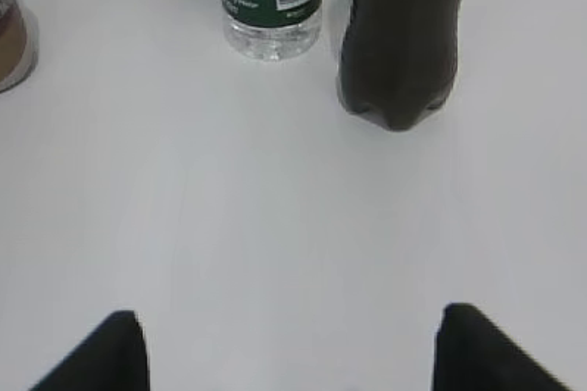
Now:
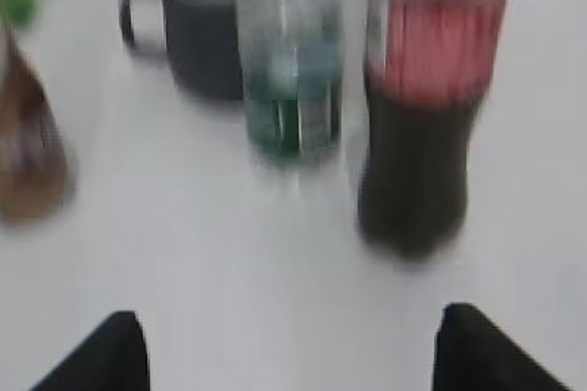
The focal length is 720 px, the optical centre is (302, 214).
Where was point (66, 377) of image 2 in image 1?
on the gripper
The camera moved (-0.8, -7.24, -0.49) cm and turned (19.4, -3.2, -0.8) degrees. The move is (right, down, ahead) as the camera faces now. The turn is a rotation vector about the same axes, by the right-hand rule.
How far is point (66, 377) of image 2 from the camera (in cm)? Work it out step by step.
Same point in image 1: it moves with the camera, so can't triangulate
Depth ≈ 9.5 cm
